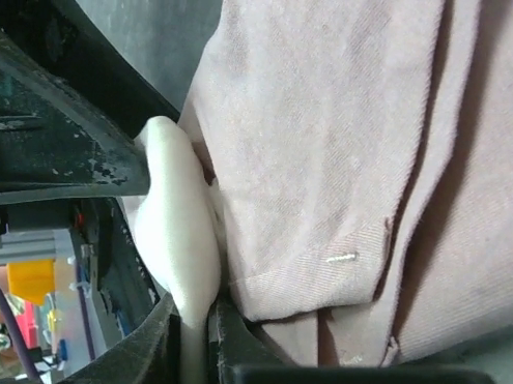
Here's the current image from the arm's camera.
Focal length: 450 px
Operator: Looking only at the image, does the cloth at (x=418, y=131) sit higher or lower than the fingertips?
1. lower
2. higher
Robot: 2. higher
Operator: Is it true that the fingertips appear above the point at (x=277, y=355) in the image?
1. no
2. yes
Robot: 2. yes
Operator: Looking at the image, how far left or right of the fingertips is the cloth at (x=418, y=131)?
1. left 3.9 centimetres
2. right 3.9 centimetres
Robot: 2. right 3.9 centimetres
